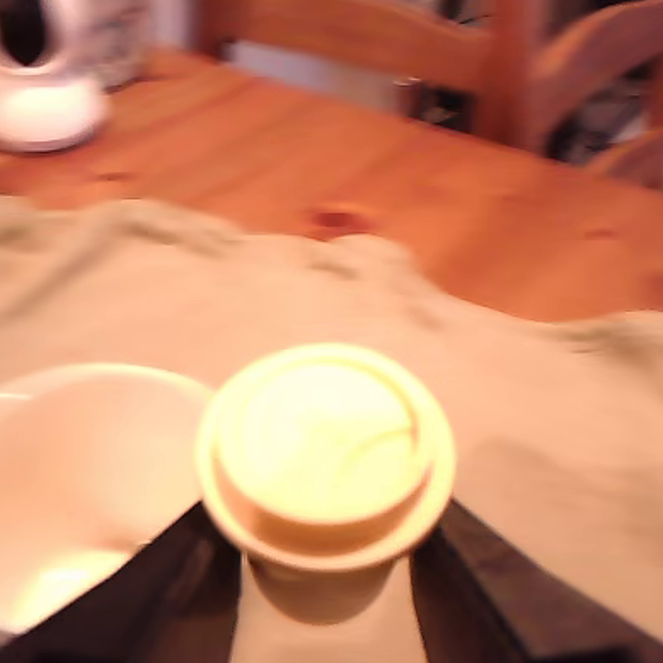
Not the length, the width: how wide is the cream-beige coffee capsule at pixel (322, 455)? about 1.4 in
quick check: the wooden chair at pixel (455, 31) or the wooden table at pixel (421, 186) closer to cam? the wooden table
